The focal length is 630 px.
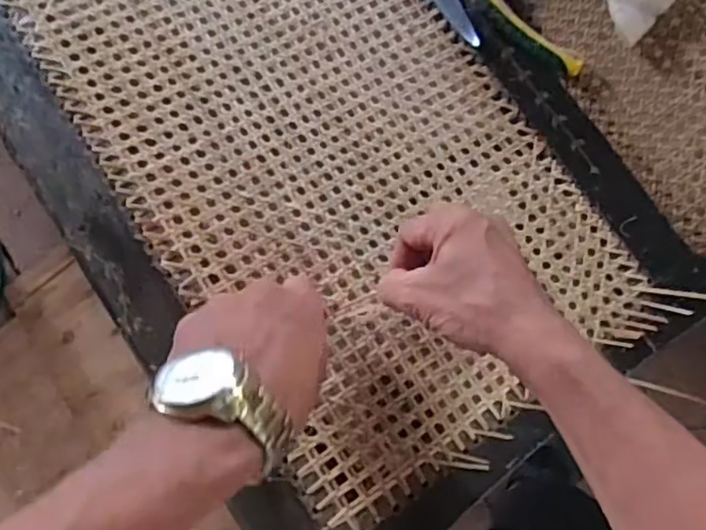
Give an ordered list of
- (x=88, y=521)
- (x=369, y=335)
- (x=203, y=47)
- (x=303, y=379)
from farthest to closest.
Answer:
(x=203, y=47)
(x=369, y=335)
(x=303, y=379)
(x=88, y=521)

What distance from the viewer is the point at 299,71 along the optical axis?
20.43 inches

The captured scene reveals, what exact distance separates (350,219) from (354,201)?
0.051 feet

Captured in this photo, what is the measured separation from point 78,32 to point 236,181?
6.57 inches

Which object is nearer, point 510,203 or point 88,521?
point 88,521

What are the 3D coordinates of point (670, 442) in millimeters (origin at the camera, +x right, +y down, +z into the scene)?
(158, 88, 296)

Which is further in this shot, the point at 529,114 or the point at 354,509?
the point at 529,114

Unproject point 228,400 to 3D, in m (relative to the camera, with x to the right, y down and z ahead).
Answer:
(-0.057, 0.064, 0.310)

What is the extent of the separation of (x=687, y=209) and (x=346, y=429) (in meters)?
0.31

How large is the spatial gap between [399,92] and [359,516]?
0.33 metres

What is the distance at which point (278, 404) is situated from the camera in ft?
1.06

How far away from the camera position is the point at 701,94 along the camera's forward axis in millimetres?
474

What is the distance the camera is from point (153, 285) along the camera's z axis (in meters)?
0.47

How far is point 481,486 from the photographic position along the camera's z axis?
436mm

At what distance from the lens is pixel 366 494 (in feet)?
1.38

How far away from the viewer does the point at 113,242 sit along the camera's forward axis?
18.83 inches

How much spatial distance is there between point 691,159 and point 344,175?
0.905 feet

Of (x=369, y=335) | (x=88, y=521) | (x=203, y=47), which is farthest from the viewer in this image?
(x=203, y=47)

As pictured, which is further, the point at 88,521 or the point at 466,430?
the point at 466,430

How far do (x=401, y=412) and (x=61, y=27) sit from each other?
38.4 centimetres

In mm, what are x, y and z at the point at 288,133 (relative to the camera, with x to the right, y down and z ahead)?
(-47, -102, 503)

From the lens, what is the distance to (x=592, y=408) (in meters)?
0.31

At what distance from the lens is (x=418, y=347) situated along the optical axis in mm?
463
